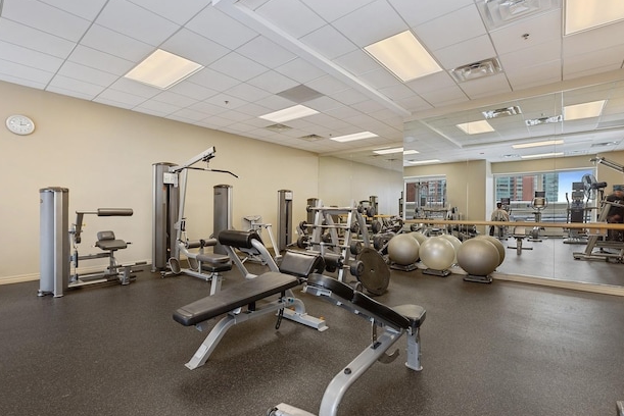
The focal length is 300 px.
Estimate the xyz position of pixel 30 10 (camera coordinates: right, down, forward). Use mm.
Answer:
(-2367, -1661, 2507)

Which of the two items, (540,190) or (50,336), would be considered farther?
(540,190)

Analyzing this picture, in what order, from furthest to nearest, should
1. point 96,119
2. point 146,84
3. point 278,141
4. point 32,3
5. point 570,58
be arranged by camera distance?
point 278,141 → point 96,119 → point 146,84 → point 570,58 → point 32,3

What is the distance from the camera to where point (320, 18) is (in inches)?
104

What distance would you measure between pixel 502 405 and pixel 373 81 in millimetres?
3557

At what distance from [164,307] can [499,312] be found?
3413 mm

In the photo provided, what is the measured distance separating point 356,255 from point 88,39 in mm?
3719

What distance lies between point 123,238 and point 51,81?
7.97 feet

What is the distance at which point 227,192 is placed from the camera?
18.1 ft

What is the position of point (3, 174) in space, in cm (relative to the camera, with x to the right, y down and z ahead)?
(-407, -44, 397)

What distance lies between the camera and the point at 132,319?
2.80 meters

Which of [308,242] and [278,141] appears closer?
[308,242]

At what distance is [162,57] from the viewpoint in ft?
11.2

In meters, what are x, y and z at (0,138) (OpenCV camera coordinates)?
(-4.08, -0.92, 3.94)

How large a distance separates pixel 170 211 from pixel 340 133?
3740mm

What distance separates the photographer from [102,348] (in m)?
2.24

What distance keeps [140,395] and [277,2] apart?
2.90 meters

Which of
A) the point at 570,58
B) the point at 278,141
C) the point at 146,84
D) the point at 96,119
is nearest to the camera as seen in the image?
the point at 570,58

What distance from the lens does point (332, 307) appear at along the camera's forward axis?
316 centimetres

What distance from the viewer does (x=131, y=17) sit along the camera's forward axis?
261cm

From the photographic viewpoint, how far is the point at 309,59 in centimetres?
323

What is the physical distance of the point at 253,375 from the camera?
188 centimetres

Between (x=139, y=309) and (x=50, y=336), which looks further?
(x=139, y=309)
